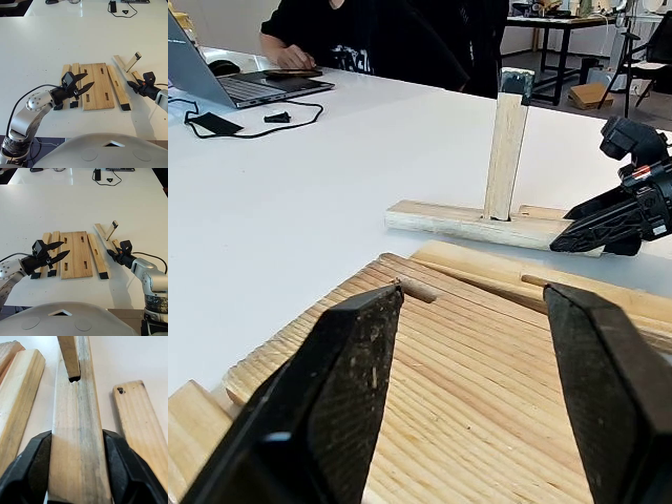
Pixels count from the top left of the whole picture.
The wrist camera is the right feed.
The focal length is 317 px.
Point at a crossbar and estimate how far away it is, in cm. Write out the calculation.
Location: (506, 146)
Opposite edges: (492, 142), (520, 147)
Apparent size = √((520 − 492)² + (147 − 142)²) = 28 px
True size ≈ 2.5 cm
Distance from the camera = focal length × true size ÷ apparent size = 317 × 2.5 ÷ 28 = 28.3 cm
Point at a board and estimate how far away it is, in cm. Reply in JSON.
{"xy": [456, 379], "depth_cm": 18.2}
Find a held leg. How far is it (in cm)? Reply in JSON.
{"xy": [444, 220], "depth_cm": 32.1}
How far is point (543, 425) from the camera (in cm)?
16.3
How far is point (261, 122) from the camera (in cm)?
57.7
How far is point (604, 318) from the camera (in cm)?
6.9
